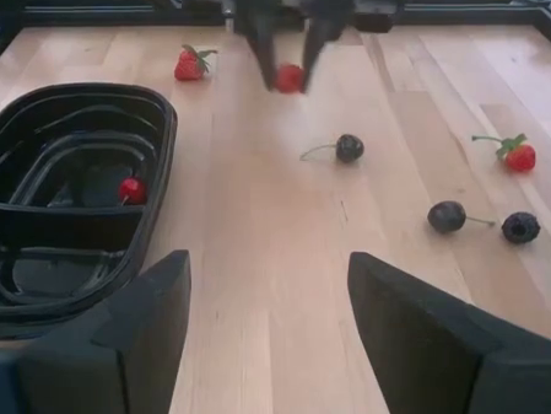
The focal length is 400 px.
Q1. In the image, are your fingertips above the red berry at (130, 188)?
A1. no

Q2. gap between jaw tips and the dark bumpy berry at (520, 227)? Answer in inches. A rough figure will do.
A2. 11 inches

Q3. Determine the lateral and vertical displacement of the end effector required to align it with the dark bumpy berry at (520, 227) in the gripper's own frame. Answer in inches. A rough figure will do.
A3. 8 inches to the right; 2 inches down

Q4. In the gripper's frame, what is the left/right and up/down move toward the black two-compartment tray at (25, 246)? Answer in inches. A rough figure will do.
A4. 7 inches to the left; 3 inches down

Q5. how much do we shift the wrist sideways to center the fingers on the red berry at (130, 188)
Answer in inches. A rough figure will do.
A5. 4 inches to the left

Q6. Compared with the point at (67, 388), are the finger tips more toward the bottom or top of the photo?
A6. top

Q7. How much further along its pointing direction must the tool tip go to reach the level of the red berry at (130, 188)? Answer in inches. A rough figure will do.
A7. 9 inches

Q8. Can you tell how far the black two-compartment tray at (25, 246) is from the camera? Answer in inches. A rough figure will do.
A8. 12 inches

